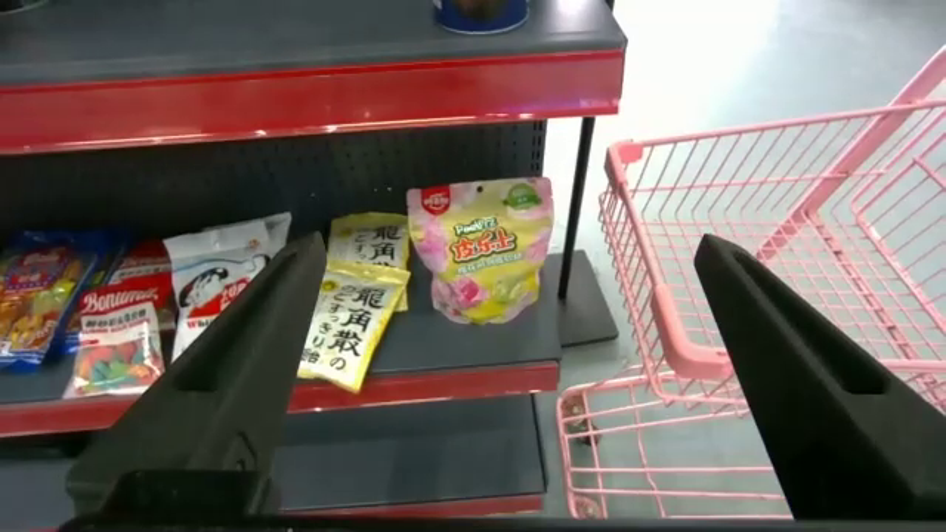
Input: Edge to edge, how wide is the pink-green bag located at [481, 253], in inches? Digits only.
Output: 6.2
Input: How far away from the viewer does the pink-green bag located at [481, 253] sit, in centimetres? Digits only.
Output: 59.3
